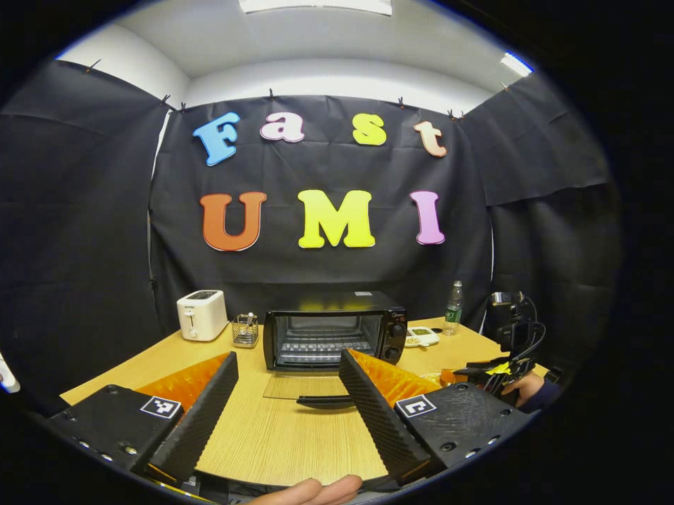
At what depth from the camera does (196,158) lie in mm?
818

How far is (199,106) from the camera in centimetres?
80.3

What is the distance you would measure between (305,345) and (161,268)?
0.764 metres

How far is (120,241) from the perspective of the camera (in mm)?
563

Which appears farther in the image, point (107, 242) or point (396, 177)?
point (396, 177)

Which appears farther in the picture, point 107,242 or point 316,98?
point 316,98

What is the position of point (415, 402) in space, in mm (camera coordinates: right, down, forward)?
(36, 67, 67)

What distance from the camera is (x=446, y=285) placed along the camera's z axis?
976 millimetres

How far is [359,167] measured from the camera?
37.62 inches

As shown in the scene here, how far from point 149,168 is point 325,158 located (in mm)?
823

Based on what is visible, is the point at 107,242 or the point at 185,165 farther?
the point at 185,165

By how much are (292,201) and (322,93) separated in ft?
2.614

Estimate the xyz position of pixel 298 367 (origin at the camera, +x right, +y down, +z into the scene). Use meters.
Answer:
(-0.076, 0.305, 0.453)

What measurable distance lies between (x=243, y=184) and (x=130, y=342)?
0.945 metres

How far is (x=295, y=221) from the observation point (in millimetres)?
888

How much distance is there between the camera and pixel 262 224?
0.864 meters

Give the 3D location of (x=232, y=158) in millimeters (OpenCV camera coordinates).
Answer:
(-452, -496, 852)

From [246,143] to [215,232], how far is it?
499 millimetres

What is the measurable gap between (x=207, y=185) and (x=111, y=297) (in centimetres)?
69.0

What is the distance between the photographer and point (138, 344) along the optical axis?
23.55 inches

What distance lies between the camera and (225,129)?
0.841m
